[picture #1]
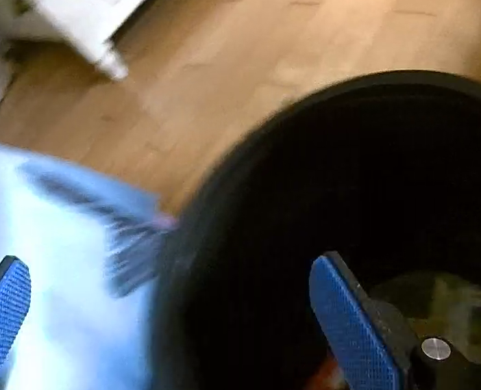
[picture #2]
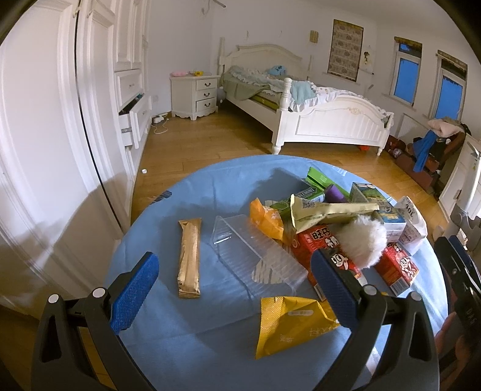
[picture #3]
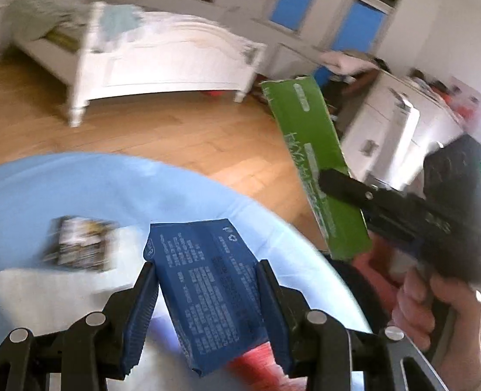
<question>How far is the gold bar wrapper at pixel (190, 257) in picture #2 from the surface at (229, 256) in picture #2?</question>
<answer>48 mm.</answer>
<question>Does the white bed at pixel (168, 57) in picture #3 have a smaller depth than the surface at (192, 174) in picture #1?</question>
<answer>No.</answer>
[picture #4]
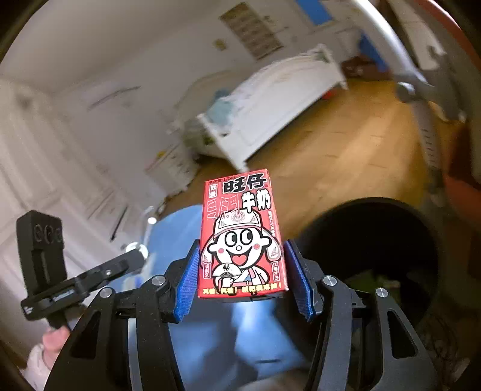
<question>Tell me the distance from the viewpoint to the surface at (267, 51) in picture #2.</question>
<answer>2677 mm.</answer>
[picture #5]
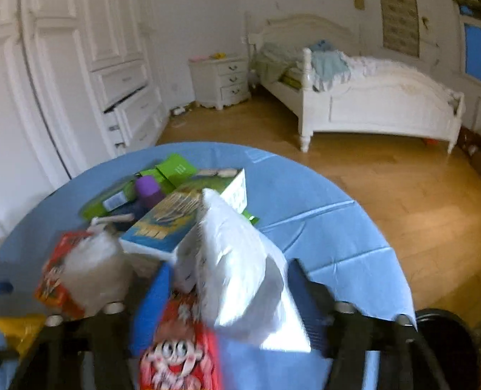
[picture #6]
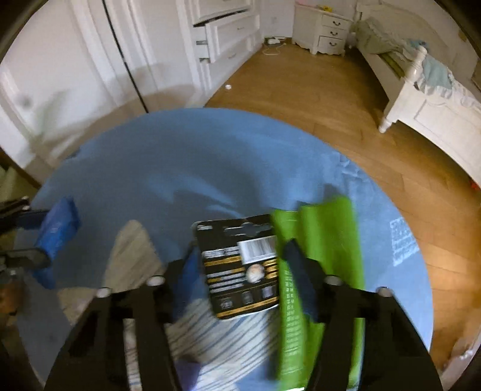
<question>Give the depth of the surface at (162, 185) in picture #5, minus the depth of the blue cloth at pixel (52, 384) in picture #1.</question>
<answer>90 mm.</answer>
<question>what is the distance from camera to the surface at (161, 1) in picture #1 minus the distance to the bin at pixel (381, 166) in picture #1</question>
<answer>1439 mm.</answer>
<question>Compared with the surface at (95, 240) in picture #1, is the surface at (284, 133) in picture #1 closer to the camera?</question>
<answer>No.</answer>
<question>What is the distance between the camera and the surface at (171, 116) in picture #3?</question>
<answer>1817 mm.</answer>
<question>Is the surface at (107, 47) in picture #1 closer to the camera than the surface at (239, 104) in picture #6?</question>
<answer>No.</answer>
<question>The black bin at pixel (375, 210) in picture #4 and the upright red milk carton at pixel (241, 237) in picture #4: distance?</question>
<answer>296 mm.</answer>
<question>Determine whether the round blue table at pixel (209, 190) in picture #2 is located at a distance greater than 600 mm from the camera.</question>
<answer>No.</answer>
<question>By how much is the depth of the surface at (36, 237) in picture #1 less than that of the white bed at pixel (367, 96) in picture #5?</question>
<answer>1021 mm.</answer>
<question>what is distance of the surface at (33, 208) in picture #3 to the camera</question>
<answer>205 mm.</answer>
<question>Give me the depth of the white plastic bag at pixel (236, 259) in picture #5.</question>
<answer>98 mm.</answer>
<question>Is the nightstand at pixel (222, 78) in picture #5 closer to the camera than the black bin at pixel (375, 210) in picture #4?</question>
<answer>No.</answer>
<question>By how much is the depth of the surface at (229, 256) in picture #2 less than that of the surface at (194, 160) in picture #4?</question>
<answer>2731 mm.</answer>
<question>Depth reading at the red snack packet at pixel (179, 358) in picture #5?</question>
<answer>101 mm.</answer>
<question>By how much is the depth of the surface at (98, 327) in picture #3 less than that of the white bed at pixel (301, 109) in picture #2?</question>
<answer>1274 mm.</answer>
